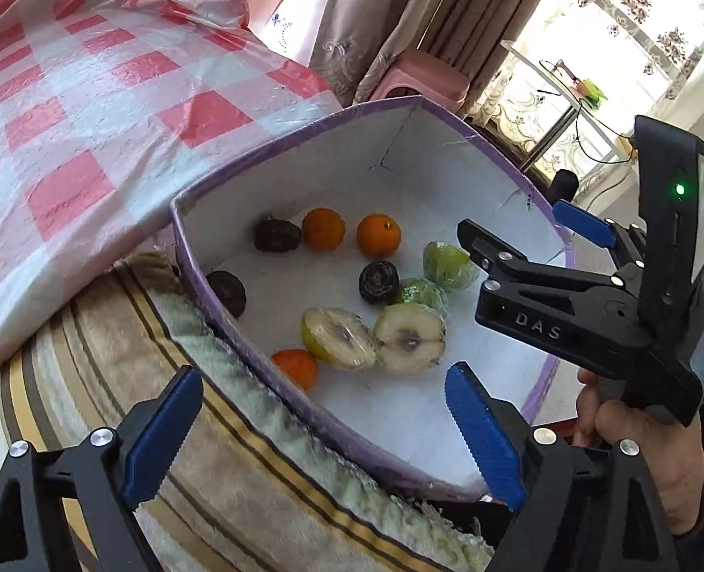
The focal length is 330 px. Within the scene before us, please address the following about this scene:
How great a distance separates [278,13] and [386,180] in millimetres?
879

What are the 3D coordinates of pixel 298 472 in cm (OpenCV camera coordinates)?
(-2.3, 8.5, 13.2)

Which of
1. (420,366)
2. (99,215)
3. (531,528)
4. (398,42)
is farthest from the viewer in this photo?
(398,42)

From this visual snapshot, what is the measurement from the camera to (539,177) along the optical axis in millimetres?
1521

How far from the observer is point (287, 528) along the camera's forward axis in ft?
0.35

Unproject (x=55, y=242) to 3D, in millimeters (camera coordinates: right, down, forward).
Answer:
(-163, -24, 127)

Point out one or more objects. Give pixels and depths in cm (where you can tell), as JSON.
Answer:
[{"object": "purple-rimmed white box", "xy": [195, 266], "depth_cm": 14.8}, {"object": "striped fuzzy cover", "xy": [217, 486], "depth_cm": 10.8}, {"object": "red-and-white checked plastic sheet", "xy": [28, 112]}]

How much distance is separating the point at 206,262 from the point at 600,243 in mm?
303

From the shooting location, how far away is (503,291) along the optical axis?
5.14 inches

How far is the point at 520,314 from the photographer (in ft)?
0.42

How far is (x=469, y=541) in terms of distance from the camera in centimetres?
14.8

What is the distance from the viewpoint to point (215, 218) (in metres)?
0.21

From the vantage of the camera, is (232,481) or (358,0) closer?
(232,481)

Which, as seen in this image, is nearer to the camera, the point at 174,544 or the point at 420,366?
the point at 174,544

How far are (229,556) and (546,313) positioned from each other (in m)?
0.16

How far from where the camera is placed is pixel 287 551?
0.10m

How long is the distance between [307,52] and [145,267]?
1.09 metres

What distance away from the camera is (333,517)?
124mm
